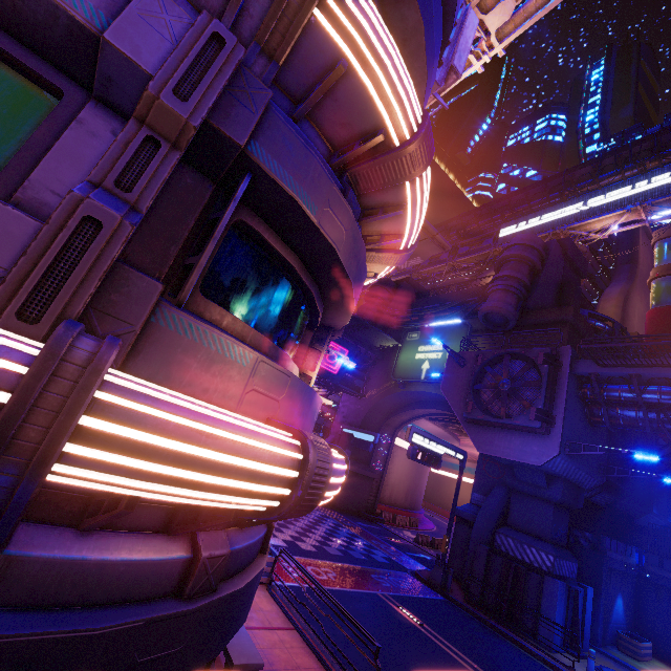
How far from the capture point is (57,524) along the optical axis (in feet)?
8.63

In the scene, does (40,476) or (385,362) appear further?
(385,362)

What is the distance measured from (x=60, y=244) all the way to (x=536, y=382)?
1899 cm

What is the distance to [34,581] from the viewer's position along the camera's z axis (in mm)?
2410

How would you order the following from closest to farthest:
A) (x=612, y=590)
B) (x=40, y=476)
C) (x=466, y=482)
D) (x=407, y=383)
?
(x=40, y=476)
(x=612, y=590)
(x=407, y=383)
(x=466, y=482)

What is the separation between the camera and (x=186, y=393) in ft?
9.45

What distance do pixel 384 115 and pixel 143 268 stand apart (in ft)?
11.2

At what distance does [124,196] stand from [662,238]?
49.5 metres

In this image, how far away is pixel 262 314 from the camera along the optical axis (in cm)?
441

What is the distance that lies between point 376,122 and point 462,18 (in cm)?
1294

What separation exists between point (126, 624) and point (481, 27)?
22340 mm

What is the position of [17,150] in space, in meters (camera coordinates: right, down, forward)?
(-2.71, -1.58, 2.86)

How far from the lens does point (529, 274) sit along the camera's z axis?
2584 cm

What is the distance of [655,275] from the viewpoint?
34.1 meters

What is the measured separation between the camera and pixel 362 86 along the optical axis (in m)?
4.00

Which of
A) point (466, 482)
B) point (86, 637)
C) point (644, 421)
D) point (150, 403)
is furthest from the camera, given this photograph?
point (466, 482)

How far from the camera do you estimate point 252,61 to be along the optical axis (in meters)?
3.40

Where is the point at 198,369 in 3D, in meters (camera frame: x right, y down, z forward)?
(-1.20, 0.30, 2.95)

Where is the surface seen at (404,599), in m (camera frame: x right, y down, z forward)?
(3.05, 11.70, 14.88)

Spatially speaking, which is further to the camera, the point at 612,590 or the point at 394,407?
the point at 394,407

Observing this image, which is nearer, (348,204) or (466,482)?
(348,204)

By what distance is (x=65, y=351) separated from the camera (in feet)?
6.33

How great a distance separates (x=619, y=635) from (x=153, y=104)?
28585 millimetres
